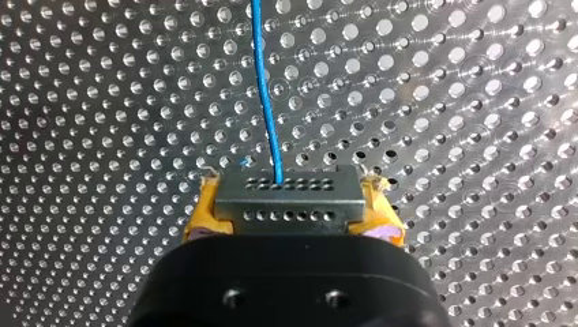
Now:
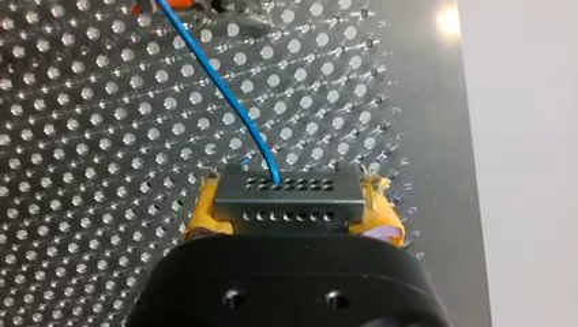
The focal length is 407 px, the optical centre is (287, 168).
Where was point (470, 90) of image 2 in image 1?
out of view
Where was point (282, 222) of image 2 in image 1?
moved
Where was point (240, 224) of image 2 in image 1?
moved
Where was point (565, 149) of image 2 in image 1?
out of view
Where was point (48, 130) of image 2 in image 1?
[451, 57]
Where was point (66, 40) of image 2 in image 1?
out of view
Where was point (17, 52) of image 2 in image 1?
out of view
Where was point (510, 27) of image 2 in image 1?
out of view
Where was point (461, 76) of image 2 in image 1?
out of view
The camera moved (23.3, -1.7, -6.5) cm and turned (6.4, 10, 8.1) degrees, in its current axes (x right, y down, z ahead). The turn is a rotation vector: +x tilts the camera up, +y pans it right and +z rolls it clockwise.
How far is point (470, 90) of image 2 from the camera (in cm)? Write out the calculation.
Match in image 1: out of view, so can't triangulate
Depth ≈ 30.0 cm
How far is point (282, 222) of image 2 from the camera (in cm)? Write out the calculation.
Match in image 1: it moved, so can't triangulate
Depth ≈ 11.9 cm
